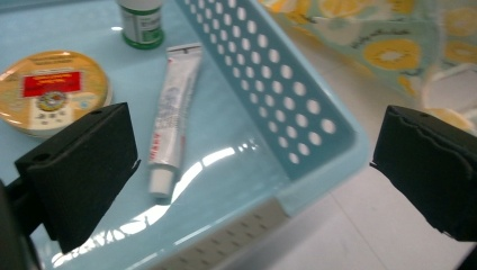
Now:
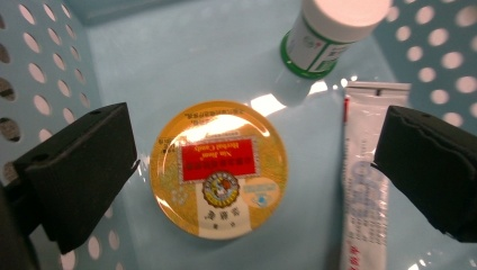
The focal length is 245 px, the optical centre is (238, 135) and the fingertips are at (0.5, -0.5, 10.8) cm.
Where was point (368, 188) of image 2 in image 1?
[170, 100]
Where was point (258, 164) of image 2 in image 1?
[83, 85]
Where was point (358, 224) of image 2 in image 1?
[161, 120]
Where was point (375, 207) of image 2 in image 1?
[173, 108]
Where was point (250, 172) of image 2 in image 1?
[76, 90]
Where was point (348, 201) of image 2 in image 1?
[158, 111]
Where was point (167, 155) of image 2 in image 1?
[10, 83]
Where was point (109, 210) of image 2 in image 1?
out of view
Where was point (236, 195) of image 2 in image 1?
[64, 103]
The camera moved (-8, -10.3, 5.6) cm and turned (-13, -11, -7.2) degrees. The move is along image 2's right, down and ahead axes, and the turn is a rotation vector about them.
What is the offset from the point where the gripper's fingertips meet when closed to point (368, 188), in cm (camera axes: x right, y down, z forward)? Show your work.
In image 1: (170, 100)
Lens distortion: small
With the camera's turn undone = (170, 100) rotated by (13, 11, 7.2) degrees = (225, 37)
Disparity in y = 37 − 188 = -151 px
Pixels from centre = 37 − 135 = -98 px
Depth = (focal length × move down − pixels from centre × move ahead) ÷ disparity = (245 × (-10.3) − (-98) × 5.6) ÷ (-151) = (-2523.5 − (-548.8)) ÷ (-151) = -1974.7 ÷ (-151) = 13.1 cm
Right of the camera = (x − centre x) × depth ÷ focal length = (368 − 238) × 13.1 ÷ 245 = 7.0 cm
Down from the camera = (y − centre y) × depth ÷ focal length = (188 − 135) × 13.1 ÷ 245 = 2.8 cm
Offset = (right, down, depth) − fingertips = (7.0, 2.8, 13.1) − (0.5, -0.5, 10.8) = (6.5, 3.3, 2.3) cm
Between the fingers? no
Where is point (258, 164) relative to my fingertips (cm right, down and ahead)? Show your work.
In image 1: (83, 85)
Lens distortion: small
With the camera's turn undone = (83, 85) rotated by (13, 11, 7.2) degrees = (144, 15)
Disparity in y = 15 − 164 = -149 px
Pixels from centre = 15 − 135 = -120 px
Depth = (focal length × move down − pixels from centre × move ahead) ÷ disparity = (245 × (-10.3) − (-120) × 5.6) ÷ (-149) = (-2523.5 − (-672)) ÷ (-149) = -1851.5 ÷ (-149) = 12.4 cm
Right of the camera = (x − centre x) × depth ÷ focal length = (258 − 238) × 12.4 ÷ 245 = 1.0 cm
Down from the camera = (y − centre y) × depth ÷ focal length = (164 − 135) × 12.4 ÷ 245 = 1.5 cm
Offset = (right, down, depth) − fingertips = (1.0, 1.5, 12.4) − (0.5, -0.5, 10.8) = (0.5, 2.0, 1.6) cm
Between the fingers? no
